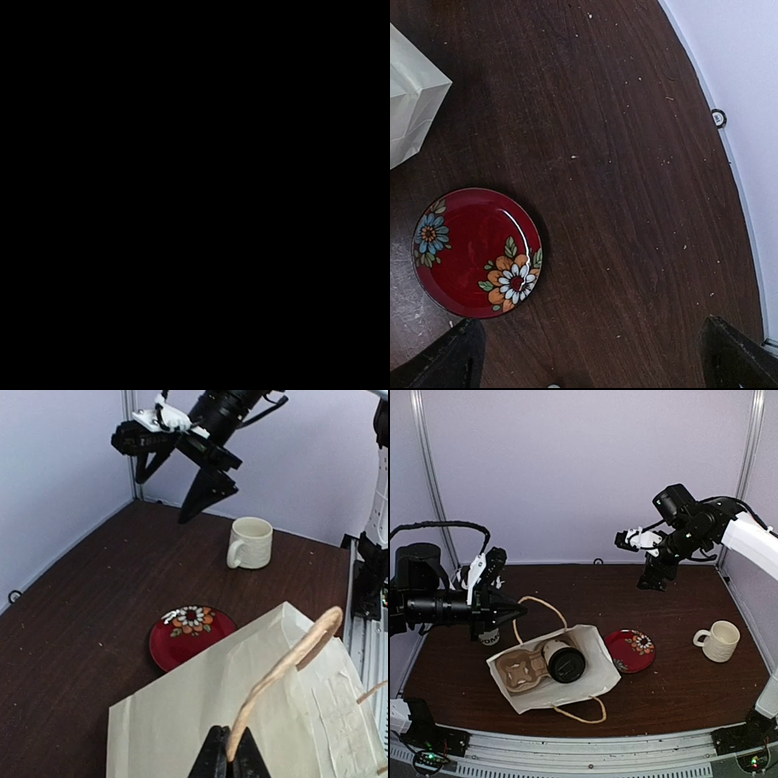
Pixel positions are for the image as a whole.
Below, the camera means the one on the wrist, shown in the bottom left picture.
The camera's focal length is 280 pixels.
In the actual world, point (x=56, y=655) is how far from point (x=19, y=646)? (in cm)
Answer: About 9.9 centimetres apart.
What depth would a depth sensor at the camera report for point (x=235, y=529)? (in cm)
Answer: Somewhere near 60.5 centimetres.
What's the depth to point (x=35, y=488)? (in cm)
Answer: It's 60.5 centimetres away.
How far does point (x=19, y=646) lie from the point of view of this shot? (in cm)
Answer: 49.8 centimetres, roughly.
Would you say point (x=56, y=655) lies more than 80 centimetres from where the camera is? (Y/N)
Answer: N.
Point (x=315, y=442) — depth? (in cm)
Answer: About 61.9 centimetres.
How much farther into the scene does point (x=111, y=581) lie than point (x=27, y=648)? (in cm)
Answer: Roughly 13.4 centimetres farther from the camera.
